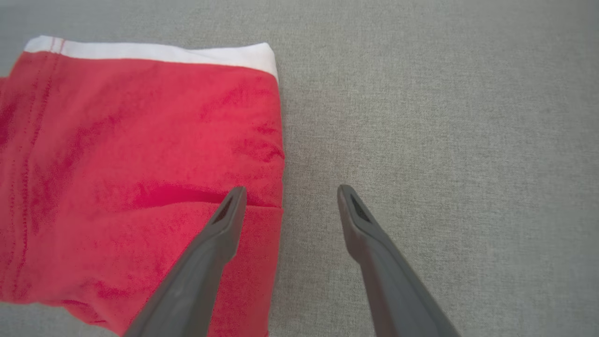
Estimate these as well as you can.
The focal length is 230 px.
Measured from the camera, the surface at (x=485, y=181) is 5.7 in away.
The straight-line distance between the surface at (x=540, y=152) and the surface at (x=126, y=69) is 10.5 in.
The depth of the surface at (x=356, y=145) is 6.2 in.
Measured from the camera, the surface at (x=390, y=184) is 5.9 in away.
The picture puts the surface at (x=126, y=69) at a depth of 5.2 in.
